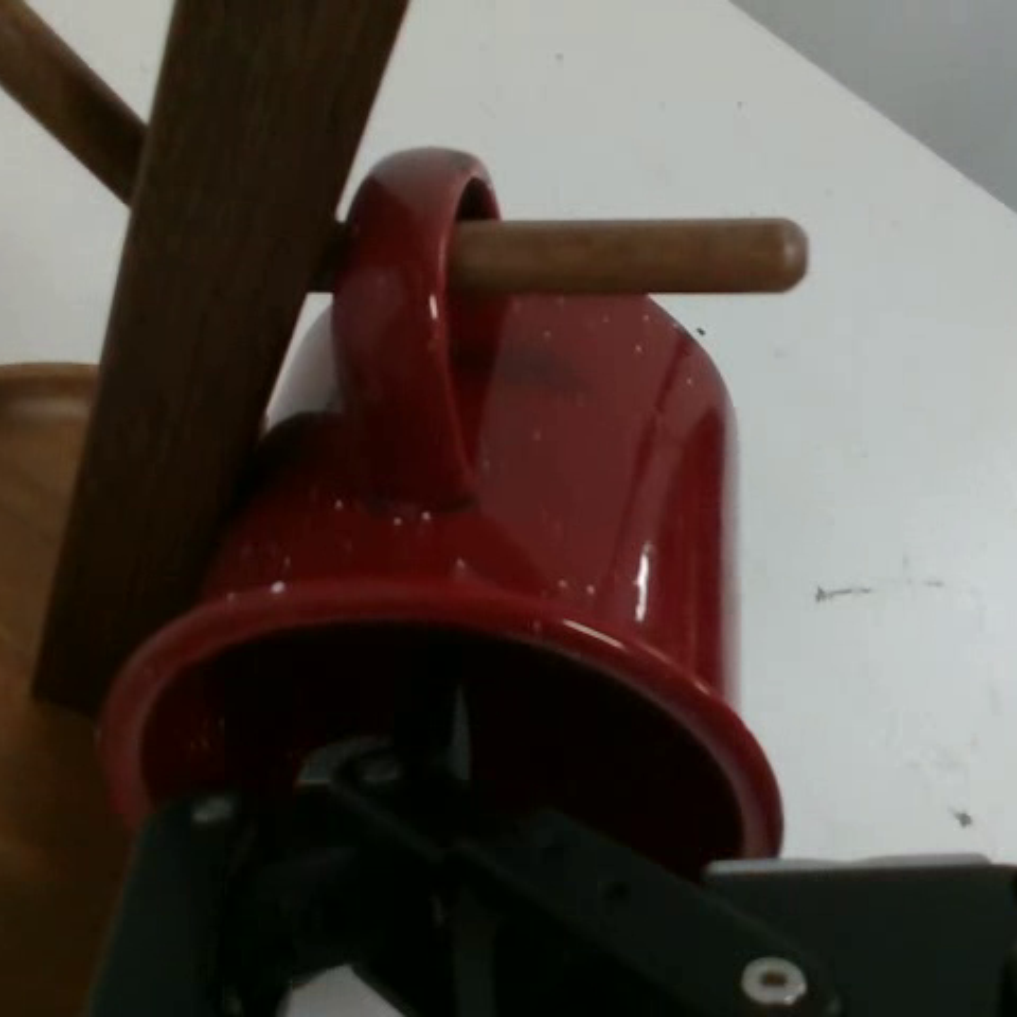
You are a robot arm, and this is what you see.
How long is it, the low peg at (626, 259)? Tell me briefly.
Roughly 0.04 metres.

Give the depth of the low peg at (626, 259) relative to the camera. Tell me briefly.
Somewhere near 0.16 metres.

